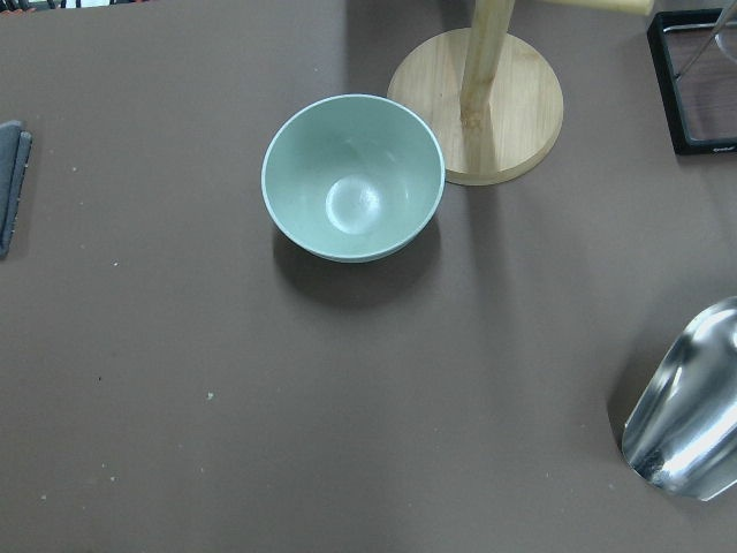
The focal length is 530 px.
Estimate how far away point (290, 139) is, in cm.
40.8
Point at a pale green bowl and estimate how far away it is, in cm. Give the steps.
Position in the image: (354, 169)
Opposite edges: (292, 116), (413, 236)
Apparent size = √((413 − 292)² + (236 − 116)²) = 170 px
Actual size ≈ 13.0 cm
Distance = focal length × actual size / apparent size = 530 × 13.0 / 170 = 40.5 cm
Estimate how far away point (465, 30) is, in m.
0.474
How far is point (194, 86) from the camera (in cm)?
48.3
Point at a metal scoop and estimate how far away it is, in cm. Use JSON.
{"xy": [679, 440], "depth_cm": 35.7}
